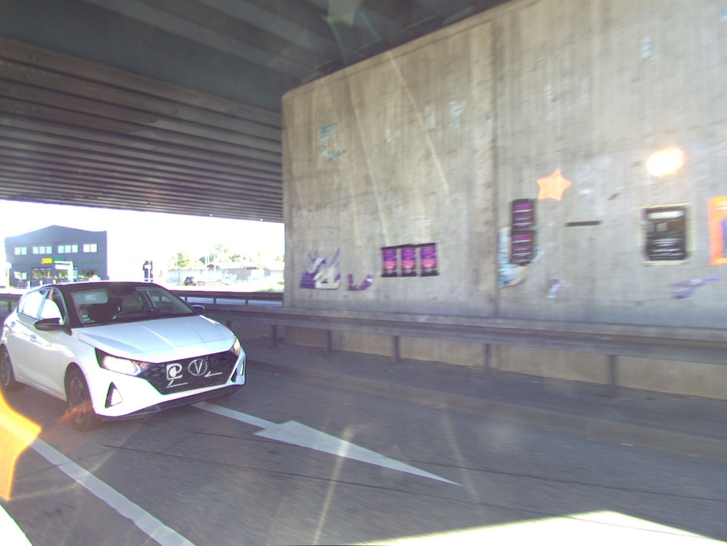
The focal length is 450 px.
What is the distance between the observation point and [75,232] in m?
59.2

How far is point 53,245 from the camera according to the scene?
197 ft

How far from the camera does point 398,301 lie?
6999 millimetres

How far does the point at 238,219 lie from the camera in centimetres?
2796

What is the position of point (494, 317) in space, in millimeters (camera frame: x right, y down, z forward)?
(1455, 478, 5141)

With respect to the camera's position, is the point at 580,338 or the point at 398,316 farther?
the point at 398,316

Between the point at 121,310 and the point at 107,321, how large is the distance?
136cm

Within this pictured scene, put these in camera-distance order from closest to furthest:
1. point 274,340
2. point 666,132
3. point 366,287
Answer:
point 666,132 → point 366,287 → point 274,340

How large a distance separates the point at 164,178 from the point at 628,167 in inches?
596

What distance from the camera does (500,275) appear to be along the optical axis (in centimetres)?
601

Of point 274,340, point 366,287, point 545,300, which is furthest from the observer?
point 274,340

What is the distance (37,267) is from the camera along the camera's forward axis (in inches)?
2391

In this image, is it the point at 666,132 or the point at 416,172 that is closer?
the point at 666,132

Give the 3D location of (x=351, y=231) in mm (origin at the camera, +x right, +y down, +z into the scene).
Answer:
(-199, -665, 7510)

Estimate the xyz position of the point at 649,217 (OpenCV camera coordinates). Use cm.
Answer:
(308, -58, 508)

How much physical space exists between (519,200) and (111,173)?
14775 mm

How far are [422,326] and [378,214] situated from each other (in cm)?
223

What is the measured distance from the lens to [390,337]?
705 cm

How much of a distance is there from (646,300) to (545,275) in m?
1.07

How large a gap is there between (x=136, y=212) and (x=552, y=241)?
76.7 ft

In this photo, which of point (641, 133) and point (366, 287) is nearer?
point (641, 133)

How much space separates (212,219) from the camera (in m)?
27.1

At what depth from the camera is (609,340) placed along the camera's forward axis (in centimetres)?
446
